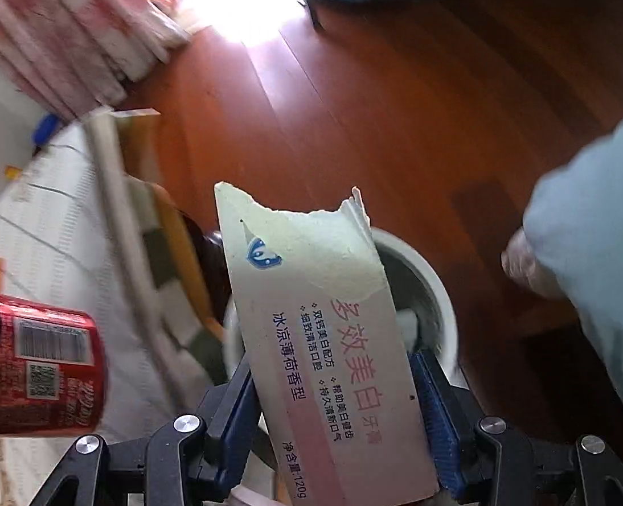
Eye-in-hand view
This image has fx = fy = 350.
[request] Depth estimate for the torn toothpaste box at column 325, row 358, please. (Unit: centimeters) Digits only.
[reply] 9.9
[request] Depth estimate for point column 333, row 127, please. (Unit: centimeters) Digits only.
[reply] 74.7
[request] Depth estimate for the white bin at column 442, row 312, please. (Unit: centimeters) Digits only.
[reply] 31.6
